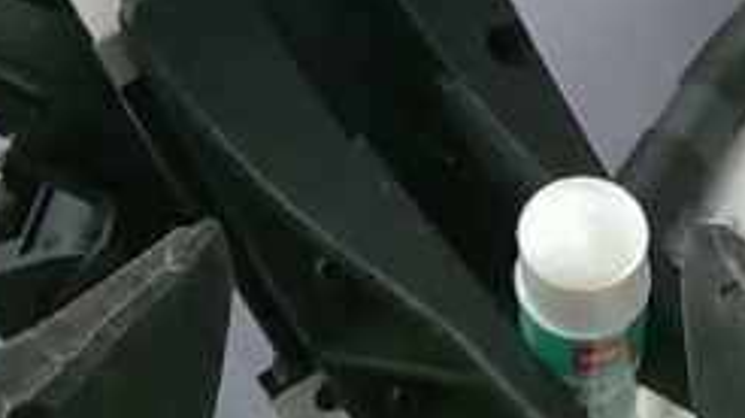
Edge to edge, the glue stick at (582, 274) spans 2 centimeters.
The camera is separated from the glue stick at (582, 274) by 16 centimeters.
